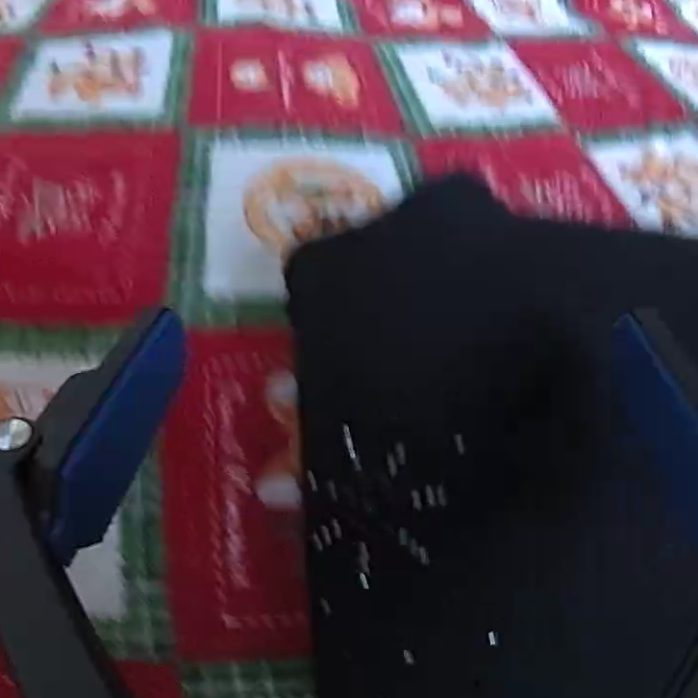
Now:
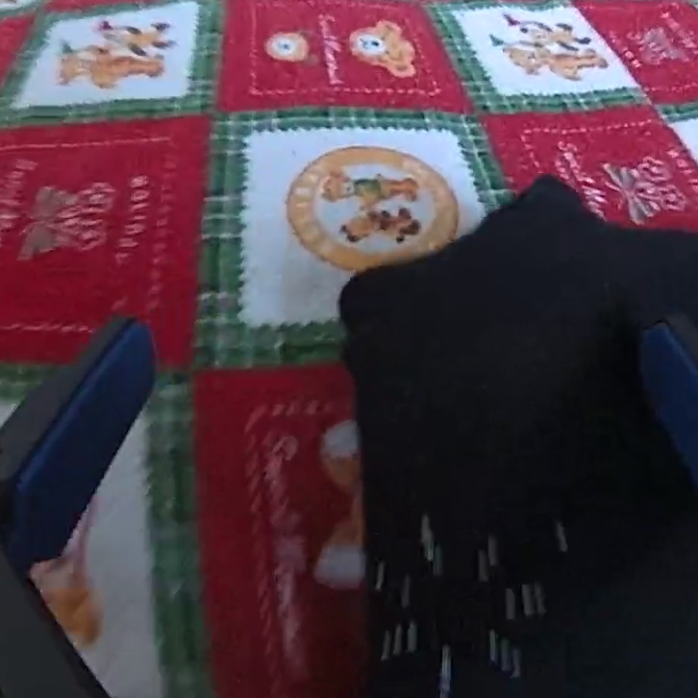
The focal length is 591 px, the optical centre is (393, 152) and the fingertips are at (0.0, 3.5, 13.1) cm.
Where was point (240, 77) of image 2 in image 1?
[207, 99]
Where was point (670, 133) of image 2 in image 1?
[584, 158]
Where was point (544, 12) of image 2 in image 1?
[480, 51]
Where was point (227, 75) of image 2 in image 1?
[196, 97]
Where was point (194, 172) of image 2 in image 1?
[167, 176]
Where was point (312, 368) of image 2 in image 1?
[260, 332]
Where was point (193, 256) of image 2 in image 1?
[165, 242]
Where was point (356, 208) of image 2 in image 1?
[302, 210]
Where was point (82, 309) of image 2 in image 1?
[70, 282]
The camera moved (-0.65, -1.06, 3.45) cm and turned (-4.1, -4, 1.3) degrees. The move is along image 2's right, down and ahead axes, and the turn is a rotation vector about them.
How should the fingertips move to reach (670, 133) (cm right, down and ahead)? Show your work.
Same point in image 1: (584, 158)
Lens distortion: too large to triangulate
Estimated depth ≈ 22.6 cm
Right of the camera ≈ 11.5 cm
Down from the camera ≈ -0.8 cm
Offset = (right, down, depth) - fingertips = (11.5, -0.8, 22.6) - (0.0, 3.5, 13.1) = (11.5, -4.3, 9.5) cm
Would the fingertips close on that exact spot? no
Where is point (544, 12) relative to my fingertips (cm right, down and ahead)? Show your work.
Same point in image 1: (480, 51)
Lens distortion: too large to triangulate
Estimated depth ≈ 29.8 cm
Right of the camera ≈ 7.9 cm
Down from the camera ≈ -7.4 cm
Offset = (right, down, depth) - fingertips = (7.9, -7.4, 29.8) - (0.0, 3.5, 13.1) = (7.9, -10.9, 16.7) cm
Would the fingertips close on that exact spot? no
